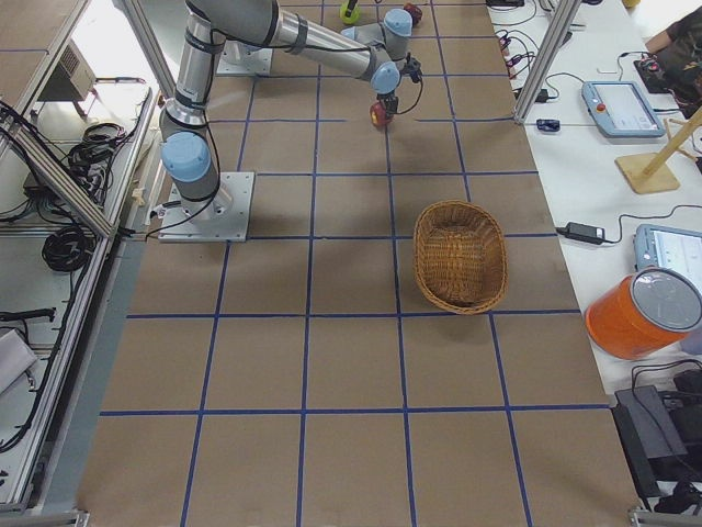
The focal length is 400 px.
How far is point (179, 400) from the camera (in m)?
0.958
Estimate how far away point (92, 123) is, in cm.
233.4
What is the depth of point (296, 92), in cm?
150.0
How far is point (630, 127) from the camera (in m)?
1.464
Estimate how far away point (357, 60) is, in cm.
95.7
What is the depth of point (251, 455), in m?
0.905
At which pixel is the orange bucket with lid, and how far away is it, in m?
(650, 312), 0.918 m
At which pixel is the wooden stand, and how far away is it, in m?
(650, 172), 1.366 m
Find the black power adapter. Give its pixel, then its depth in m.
(572, 230), 1.264 m
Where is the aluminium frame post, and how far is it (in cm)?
(563, 22), 110.0 cm
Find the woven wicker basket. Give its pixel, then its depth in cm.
(461, 257), 112.4 cm
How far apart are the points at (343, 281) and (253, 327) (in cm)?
26.7
